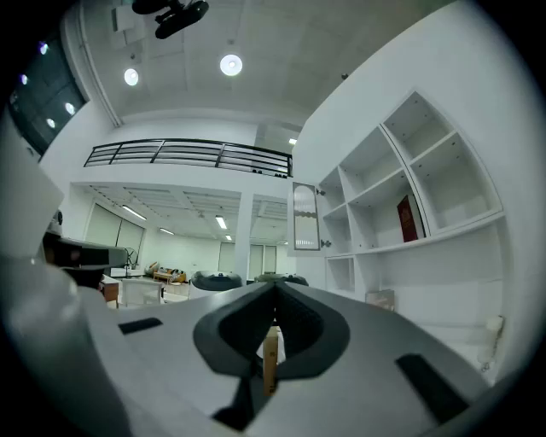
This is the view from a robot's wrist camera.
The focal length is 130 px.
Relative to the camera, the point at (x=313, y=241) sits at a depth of 0.9 m.
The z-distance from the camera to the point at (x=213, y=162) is 2.5 m.
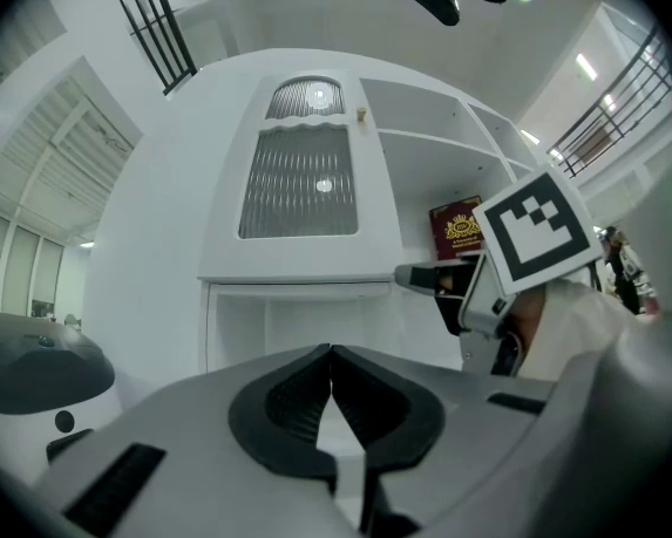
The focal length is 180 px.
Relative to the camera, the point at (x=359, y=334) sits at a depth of 0.5 m.
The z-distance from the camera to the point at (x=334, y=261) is 0.2 m.
